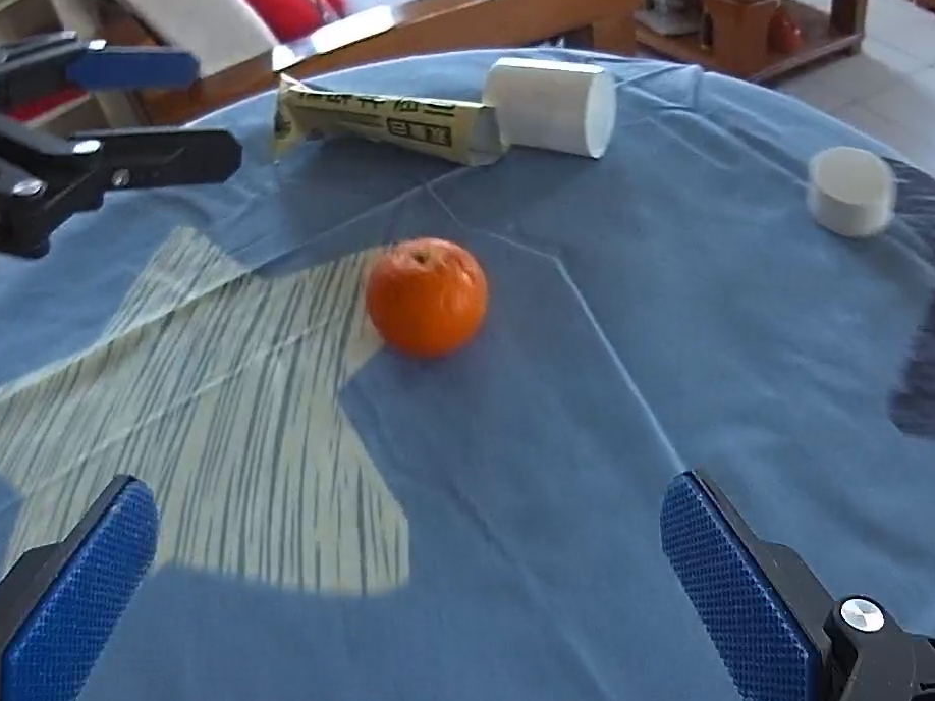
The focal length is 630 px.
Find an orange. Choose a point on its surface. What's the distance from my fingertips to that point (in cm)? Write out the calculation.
Where the fingertips would meet: pixel (407, 485), depth ≈ 12.9 cm
Orange: pixel (424, 286), depth ≈ 19.4 cm
Forward = object depth − fingertip depth = 19.4 − 12.9 = 6.5 cm
Right of the fingertips ≈ 0.6 cm
Down from the fingertips ≈ -4.4 cm
Total distance = √(forward² + right² + down²) = √(6.5² + 0.6² + (-4.4)²) = 7.9 cm
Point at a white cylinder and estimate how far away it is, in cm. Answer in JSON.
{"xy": [548, 102], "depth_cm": 25.2}
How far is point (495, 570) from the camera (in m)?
0.155
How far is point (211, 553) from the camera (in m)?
0.175
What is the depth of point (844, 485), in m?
0.141
